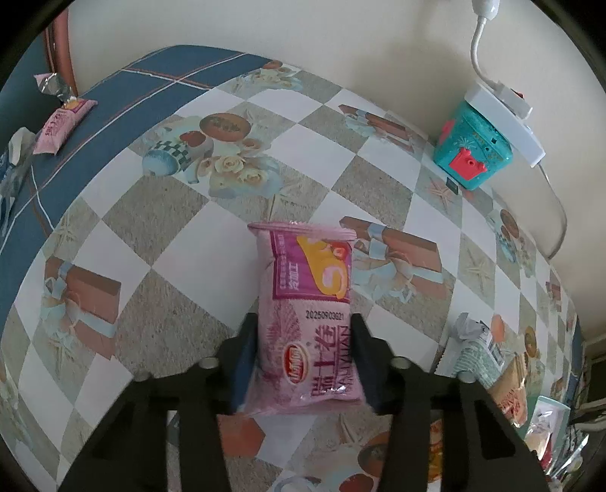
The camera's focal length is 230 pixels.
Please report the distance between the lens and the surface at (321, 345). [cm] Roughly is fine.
roughly 10 cm

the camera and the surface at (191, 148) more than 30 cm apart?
no

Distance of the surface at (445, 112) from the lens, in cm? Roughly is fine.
roughly 22 cm

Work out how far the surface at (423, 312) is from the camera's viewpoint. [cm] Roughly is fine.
roughly 15 cm

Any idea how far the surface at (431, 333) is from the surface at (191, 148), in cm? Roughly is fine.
roughly 24 cm

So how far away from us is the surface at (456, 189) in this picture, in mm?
roughly 227 mm

